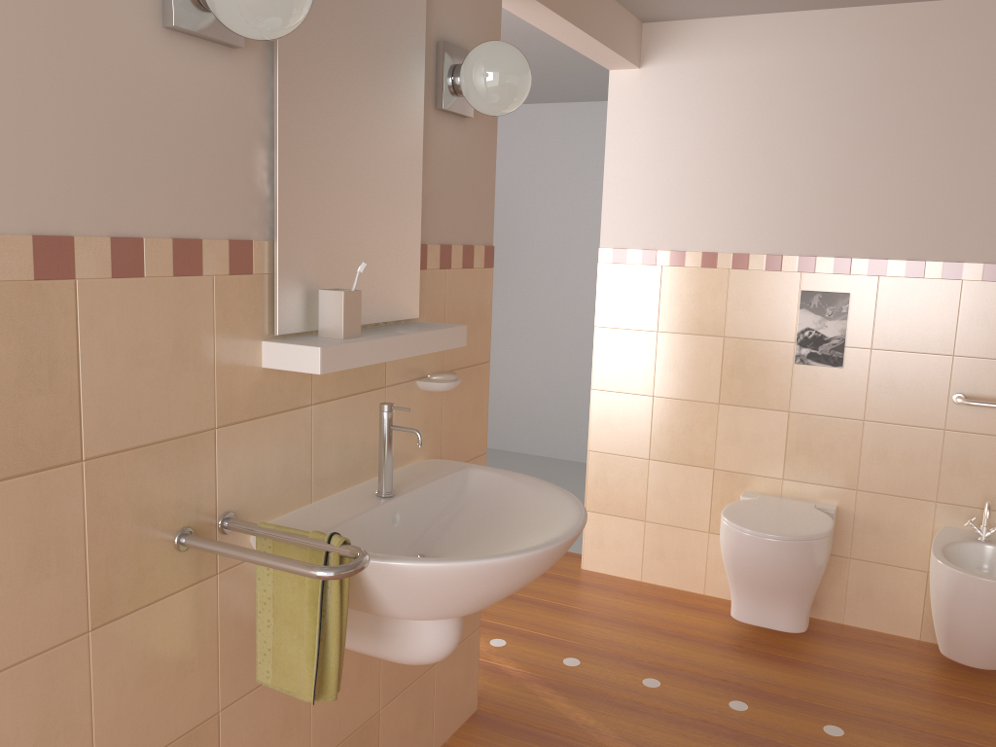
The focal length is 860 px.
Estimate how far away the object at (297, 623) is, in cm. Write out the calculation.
Edges: (305, 531), (298, 699)
Actual size: about 29.4 cm
Size in the image = sqrt((305 - 298)^2 + (699 - 531)^2) = 168 px
Depth = focal length * actual size / size in the image = 860 * 29.4 / 168 = 150.5 cm
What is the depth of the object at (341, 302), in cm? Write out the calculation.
Edges: (363, 261), (357, 337)
Actual size: about 14.8 cm
Size in the image = sqrt((363 - 357)^2 + (337 - 261)^2) = 76 px
Depth = focal length * actual size / size in the image = 860 * 14.8 / 76 = 167.5 cm
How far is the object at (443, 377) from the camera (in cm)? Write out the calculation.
Edges: (428, 377), (458, 376)
Actual size: about 7.5 cm
Size in the image = sqrt((458 - 428)^2 + (377 - 376)^2) = 30 px
Depth = focal length * actual size / size in the image = 860 * 7.5 / 30 = 215.0 cm
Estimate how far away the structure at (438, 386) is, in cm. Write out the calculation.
Edges: (416, 383), (459, 383)
Actual size: about 10.6 cm
Size in the image = 459 - 416 = 43 px
Depth = focal length * actual size / size in the image = 860 * 10.6 / 43 = 212.0 cm
